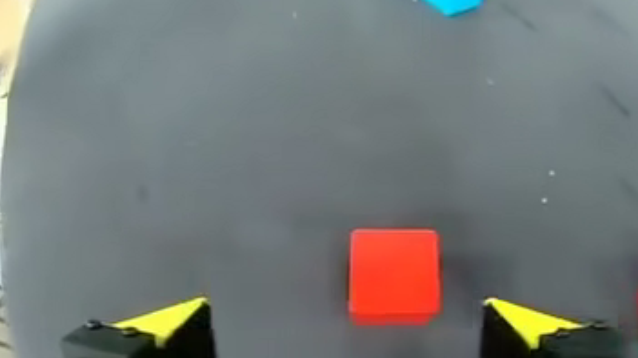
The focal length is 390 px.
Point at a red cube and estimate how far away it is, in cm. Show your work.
Location: (395, 275)
Opposite edges: (349, 277), (438, 277)
Apparent span = 438 - 349 = 89 px
Actual span ≈ 3.0 cm
Distance = focal length · actual span / apparent span = 390 · 3.0 / 89 = 13.1 cm
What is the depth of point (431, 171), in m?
0.18
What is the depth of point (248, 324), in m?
0.14
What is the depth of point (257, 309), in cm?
14.8
